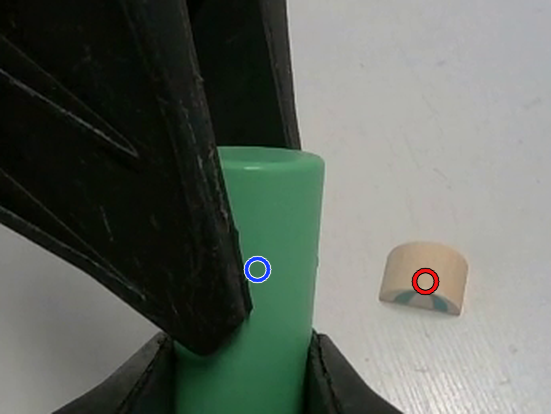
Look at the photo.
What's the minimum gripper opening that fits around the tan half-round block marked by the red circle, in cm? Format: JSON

{"answer_cm": 4.2}

